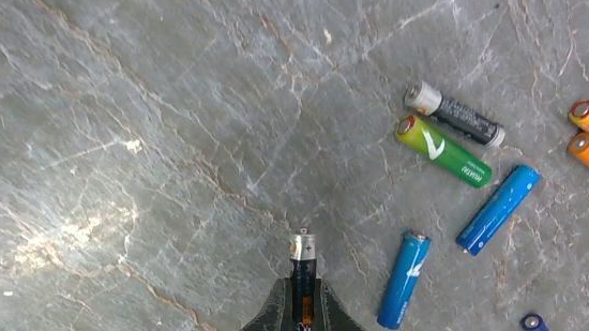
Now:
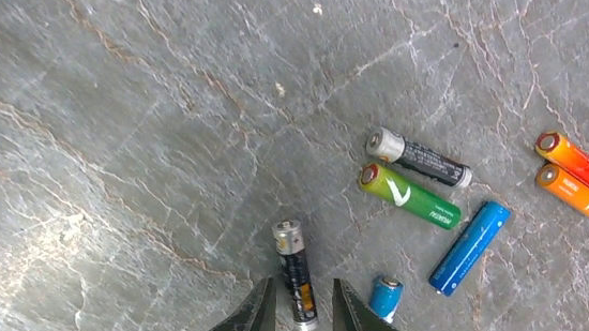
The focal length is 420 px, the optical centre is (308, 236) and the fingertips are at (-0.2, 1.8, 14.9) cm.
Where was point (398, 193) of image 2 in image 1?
[433, 145]
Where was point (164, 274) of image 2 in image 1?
[207, 207]
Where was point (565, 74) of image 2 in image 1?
out of view
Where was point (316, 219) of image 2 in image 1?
[352, 166]
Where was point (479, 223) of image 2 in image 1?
[509, 185]
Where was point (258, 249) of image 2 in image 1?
[296, 191]
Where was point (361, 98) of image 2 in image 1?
[402, 51]
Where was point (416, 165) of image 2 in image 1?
[451, 119]
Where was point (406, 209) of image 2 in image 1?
[439, 164]
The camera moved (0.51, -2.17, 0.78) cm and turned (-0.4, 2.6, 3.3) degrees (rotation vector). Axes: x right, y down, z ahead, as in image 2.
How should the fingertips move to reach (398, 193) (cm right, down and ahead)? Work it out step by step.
Same point in image 1: (433, 145)
Lens distortion: small
Without the rotation = (433, 145) rotated by (0.4, -2.6, -3.3) degrees = (407, 137)
Disparity in y = 137 - 193 = -56 px
Pixels from centre = 137 - 236 = -99 px
Depth = (focal length * move down - pixels from centre * move ahead) / disparity = (420 * (-2.17) - (-99) * 0.78) / (-56) = (-911.4 - (-77.22)) / (-56) = -834.18 / (-56) = 14.9 cm
Right of the camera = (x - centre x) * depth / focal length = (398 - 308) * 14.9 / 420 = 3.2 cm
Down from the camera = (y - centre y) * depth / focal length = (193 - 236) * 14.9 / 420 = -1.5 cm
Offset = (right, down, depth) - fingertips = (3.2, -1.5, 14.9) - (-0.2, 1.8, 14.9) = (3.4, -3.3, 0.0) cm
Between the fingers? no
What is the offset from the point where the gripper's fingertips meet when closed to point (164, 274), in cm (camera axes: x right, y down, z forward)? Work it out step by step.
Same point in image 1: (207, 207)
Lens distortion: small
Without the rotation = (207, 207) rotated by (0.4, -2.6, -3.3) degrees = (185, 210)
Disparity in y = 210 - 274 = -64 px
Pixels from centre = 210 - 236 = -26 px
Depth = (focal length * move down - pixels from centre * move ahead) / disparity = (420 * (-2.17) - (-26) * 0.78) / (-64) = (-911.4 - (-20.28)) / (-64) = -891.12 / (-64) = 13.9 cm
Right of the camera = (x - centre x) * depth / focal length = (164 - 308) * 13.9 / 420 = -4.8 cm
Down from the camera = (y - centre y) * depth / focal length = (274 - 236) * 13.9 / 420 = 1.3 cm
Offset = (right, down, depth) - fingertips = (-4.8, 1.3, 13.9) - (-0.2, 1.8, 14.9) = (-4.6, -0.5, -1.0) cm
Between the fingers? maybe
